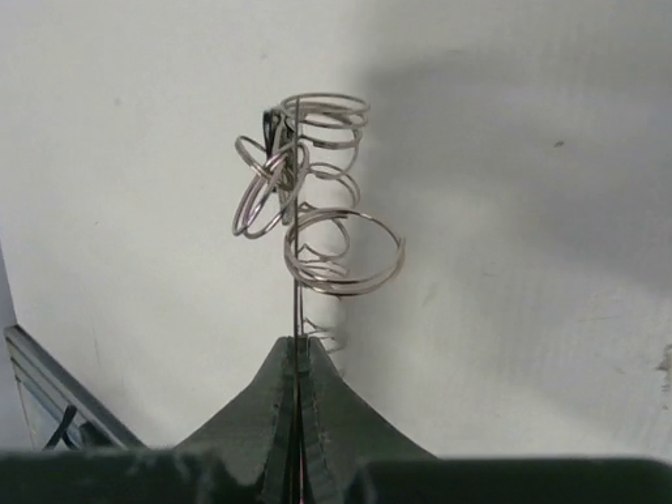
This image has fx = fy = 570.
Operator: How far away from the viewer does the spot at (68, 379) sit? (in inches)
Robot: ~21 inches.
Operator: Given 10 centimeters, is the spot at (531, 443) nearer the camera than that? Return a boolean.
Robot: False
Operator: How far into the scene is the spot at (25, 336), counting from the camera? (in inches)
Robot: ~24 inches.
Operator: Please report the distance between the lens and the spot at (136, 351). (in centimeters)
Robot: ~41 centimeters.
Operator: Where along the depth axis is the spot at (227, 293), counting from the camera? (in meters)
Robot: ~0.31 meters.
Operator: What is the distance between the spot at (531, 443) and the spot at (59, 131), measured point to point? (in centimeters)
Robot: ~37 centimeters.
